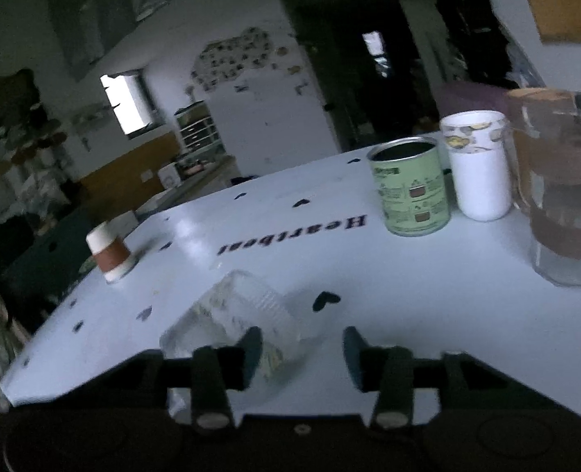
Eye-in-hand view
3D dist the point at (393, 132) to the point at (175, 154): 259 centimetres.
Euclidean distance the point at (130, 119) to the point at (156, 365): 336 centimetres.
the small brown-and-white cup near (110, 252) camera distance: 51 centimetres.
